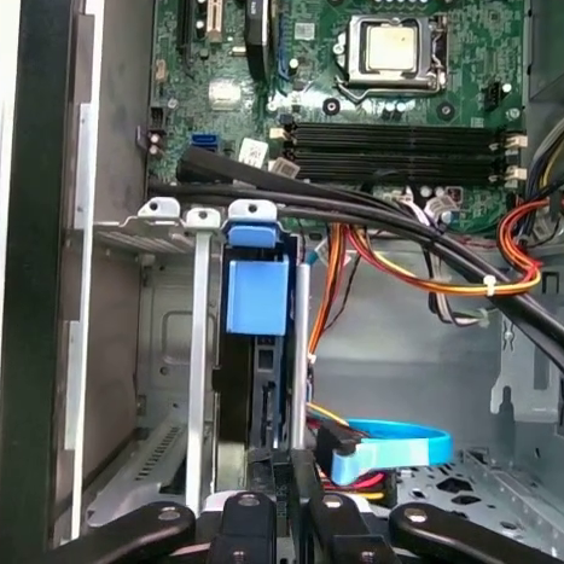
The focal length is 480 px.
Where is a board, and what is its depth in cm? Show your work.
Location: (484, 27)
Edge pixels: (152, 82), (523, 82)
Size in pixels = 523 − 152 = 371 px
Physical size ≈ 24.4 cm
Depth = focal length × physical size / size in pixels = 480 × 24.4 / 371 = 31.6 cm
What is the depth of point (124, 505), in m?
0.190
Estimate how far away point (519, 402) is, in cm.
26.2
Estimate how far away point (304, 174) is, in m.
0.305
